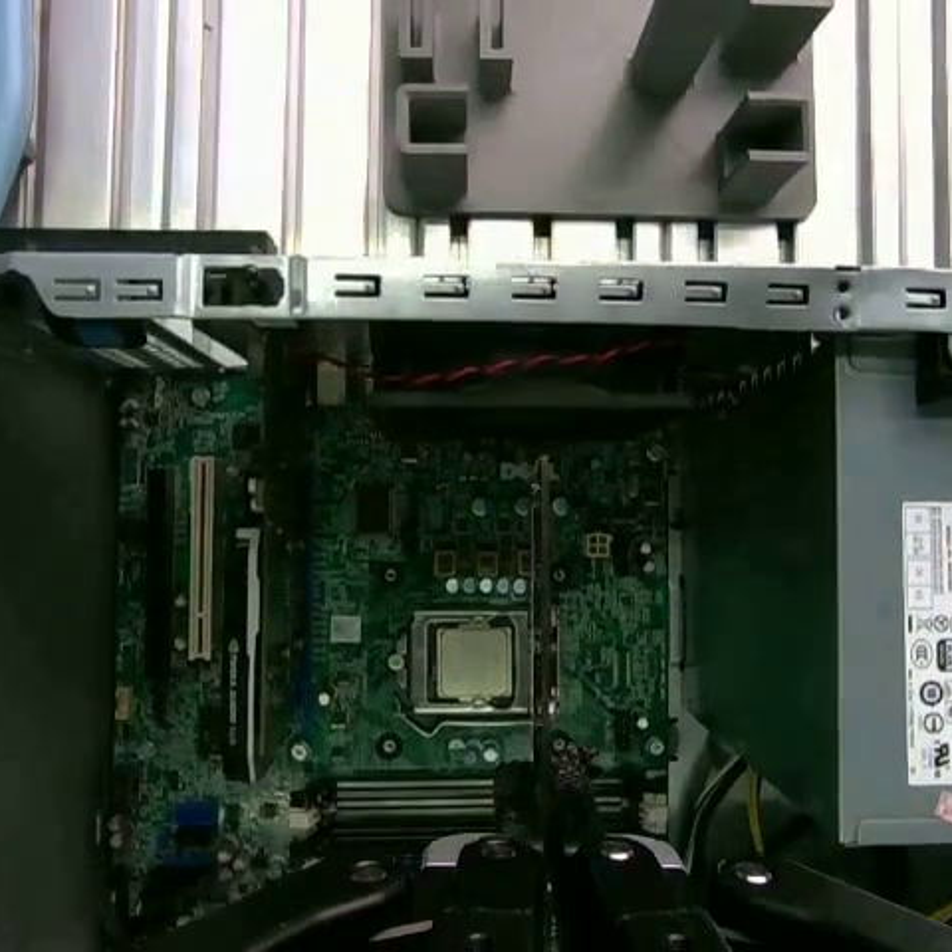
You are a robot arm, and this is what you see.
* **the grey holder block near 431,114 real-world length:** 0.054 metres
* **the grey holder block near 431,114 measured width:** 0.028 metres
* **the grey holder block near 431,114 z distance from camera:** 0.339 metres
